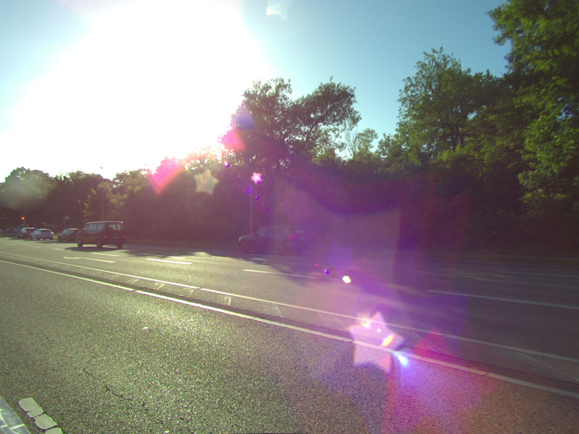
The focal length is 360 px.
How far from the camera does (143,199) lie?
5175cm

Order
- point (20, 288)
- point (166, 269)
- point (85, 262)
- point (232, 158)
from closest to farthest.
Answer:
1. point (20, 288)
2. point (166, 269)
3. point (85, 262)
4. point (232, 158)

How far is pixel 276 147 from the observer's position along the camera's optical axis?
3243 centimetres

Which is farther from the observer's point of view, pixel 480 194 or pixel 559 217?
pixel 480 194

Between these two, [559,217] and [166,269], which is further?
[559,217]

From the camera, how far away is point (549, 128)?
21861 millimetres

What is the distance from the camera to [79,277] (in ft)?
33.3

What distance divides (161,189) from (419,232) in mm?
37540

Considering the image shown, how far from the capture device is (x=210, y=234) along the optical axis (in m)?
38.3

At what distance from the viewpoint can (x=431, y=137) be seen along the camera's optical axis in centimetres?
3807

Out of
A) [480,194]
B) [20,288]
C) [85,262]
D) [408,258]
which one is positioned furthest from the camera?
[480,194]

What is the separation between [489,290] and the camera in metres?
8.39

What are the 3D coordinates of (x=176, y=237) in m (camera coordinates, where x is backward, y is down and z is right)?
(-40.90, 2.33, -13.02)

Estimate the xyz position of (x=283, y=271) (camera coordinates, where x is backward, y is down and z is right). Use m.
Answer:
(-12.08, 1.75, -0.23)

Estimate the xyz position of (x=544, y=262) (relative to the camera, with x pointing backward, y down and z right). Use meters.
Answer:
(-15.51, 1.82, 10.59)

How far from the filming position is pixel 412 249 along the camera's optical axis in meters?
24.2

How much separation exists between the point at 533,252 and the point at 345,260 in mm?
10195

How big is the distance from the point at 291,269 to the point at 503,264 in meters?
9.68

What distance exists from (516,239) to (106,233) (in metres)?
26.1

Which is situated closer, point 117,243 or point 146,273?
point 146,273

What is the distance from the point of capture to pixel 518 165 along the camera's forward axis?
24596 mm

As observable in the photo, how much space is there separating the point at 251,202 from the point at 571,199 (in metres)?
23.1

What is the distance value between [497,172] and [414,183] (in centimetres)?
561
